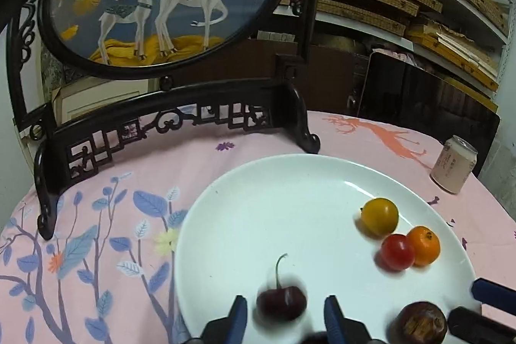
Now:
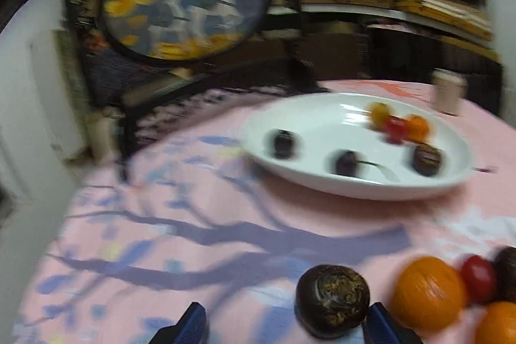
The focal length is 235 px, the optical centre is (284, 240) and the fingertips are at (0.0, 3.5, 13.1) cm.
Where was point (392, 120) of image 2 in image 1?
[396, 242]
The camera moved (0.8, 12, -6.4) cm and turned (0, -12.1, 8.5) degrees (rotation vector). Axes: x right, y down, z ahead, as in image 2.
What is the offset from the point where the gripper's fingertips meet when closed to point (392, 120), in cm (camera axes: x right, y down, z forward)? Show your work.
Match in image 1: (396, 242)
Lens distortion: too large to triangulate
Depth by eye ≈ 21.9 cm
Right of the camera ≈ 12.1 cm
Down from the camera ≈ -13.5 cm
Offset = (right, down, depth) - fingertips = (12.1, -13.5, 21.9) - (0.0, 3.5, 13.1) = (12.1, -17.0, 8.8) cm
Would the fingertips close on that exact spot? no
